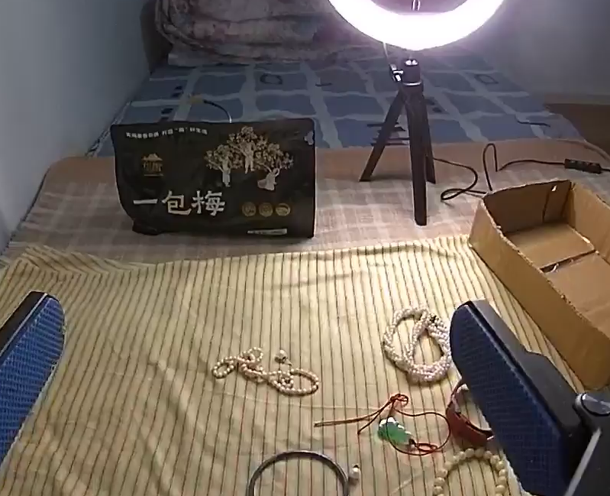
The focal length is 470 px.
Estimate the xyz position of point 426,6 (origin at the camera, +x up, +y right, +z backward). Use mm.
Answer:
(278, 152, -494)

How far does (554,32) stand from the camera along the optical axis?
5.723 feet

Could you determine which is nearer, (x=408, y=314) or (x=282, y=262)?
(x=408, y=314)

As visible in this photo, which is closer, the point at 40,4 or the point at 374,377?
the point at 374,377

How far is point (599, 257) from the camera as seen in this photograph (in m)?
0.514

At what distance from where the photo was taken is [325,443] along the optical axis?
0.355 metres

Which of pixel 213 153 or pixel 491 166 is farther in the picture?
pixel 491 166

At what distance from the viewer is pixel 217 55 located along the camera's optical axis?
47.78 inches

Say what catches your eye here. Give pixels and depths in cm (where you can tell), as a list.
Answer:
- black printed bag [214, 176]: 53.4 cm
- black ring hoop [296, 489]
- coiled pearl necklace [415, 342]
- loose pearl strand [255, 371]
- cream bead bracelet [469, 484]
- striped bedsheet [114, 432]: 34.7 cm

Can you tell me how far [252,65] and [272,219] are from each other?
2.678ft

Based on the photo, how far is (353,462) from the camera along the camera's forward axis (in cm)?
34.1

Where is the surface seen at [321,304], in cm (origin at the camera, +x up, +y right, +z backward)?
(-5.8, 1.7, -48.2)

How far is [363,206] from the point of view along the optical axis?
63.1 cm

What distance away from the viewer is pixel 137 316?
1.486 ft

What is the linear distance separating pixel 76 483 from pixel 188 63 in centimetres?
116.6

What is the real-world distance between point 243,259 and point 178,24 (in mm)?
901

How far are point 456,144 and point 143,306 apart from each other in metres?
0.585

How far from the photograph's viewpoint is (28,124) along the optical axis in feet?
1.941
